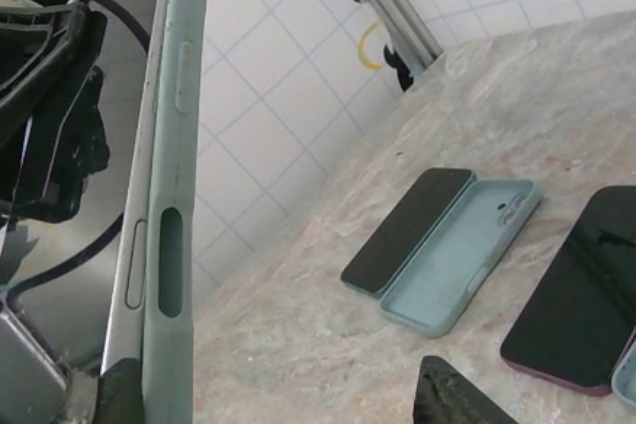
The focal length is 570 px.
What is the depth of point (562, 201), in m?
0.421
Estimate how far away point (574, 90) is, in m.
0.518
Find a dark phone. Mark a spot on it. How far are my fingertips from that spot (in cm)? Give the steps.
Where the fingertips would meet: at (280, 388), depth ≈ 9.5 cm
Dark phone: at (408, 231), depth ≈ 50.9 cm
Ahead = object depth − fingertip depth = 50.9 − 9.5 = 41.4 cm
Right of the fingertips ≈ 12.3 cm
Down from the fingertips ≈ 1.1 cm
Straight-line distance = √(ahead² + right² + down²) = √(41.4² + 12.3² + 1.1²) = 43.2 cm
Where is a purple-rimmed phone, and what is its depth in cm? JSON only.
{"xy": [604, 285], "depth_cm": 33.1}
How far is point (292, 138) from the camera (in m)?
0.809
